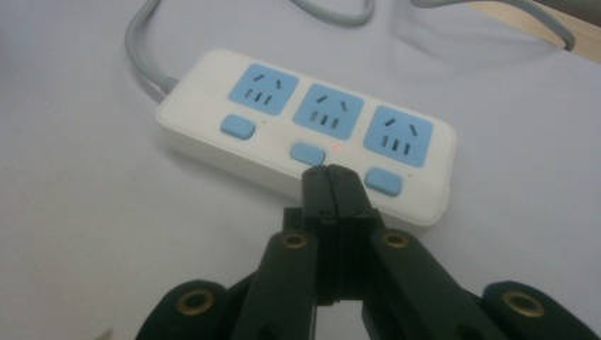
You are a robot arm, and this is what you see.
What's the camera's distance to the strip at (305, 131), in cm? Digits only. 17.3
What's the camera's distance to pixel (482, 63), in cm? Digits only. 25.2
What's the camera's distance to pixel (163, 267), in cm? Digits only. 16.2
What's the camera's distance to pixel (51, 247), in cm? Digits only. 16.5
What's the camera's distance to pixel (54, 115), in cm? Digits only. 20.8
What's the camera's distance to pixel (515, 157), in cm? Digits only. 20.7
